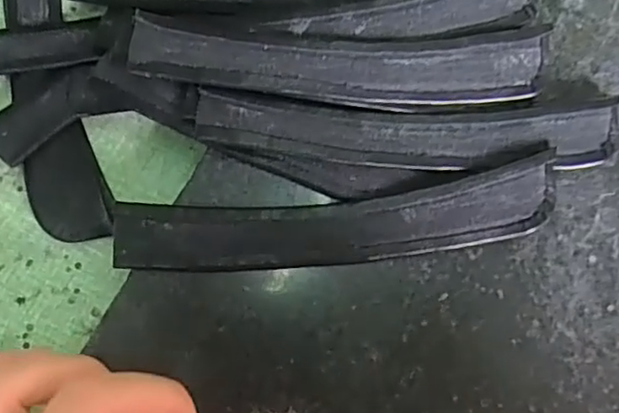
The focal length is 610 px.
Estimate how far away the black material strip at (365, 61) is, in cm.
23.2
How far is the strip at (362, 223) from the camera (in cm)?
22.8
